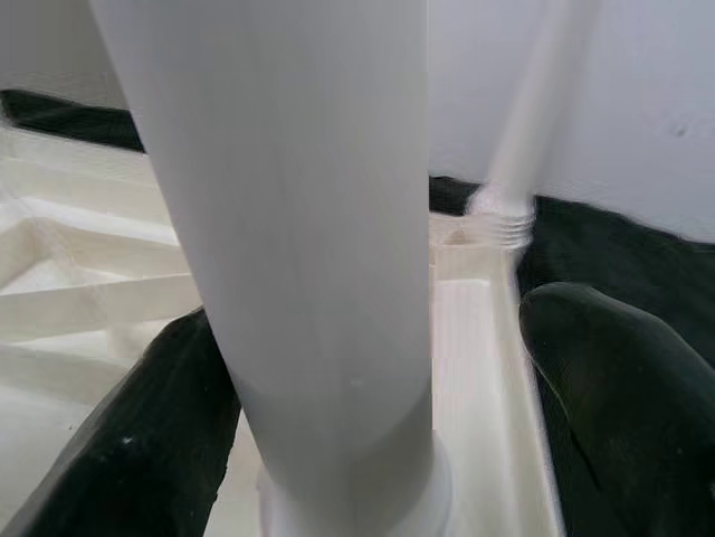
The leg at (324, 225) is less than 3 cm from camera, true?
Nope.
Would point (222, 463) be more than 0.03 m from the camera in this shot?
Yep.
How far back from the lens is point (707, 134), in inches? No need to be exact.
About 15 in.
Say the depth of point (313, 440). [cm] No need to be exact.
About 7 cm.
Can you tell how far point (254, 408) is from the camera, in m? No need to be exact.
About 0.07 m.
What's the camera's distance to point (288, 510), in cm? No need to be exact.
About 9 cm.
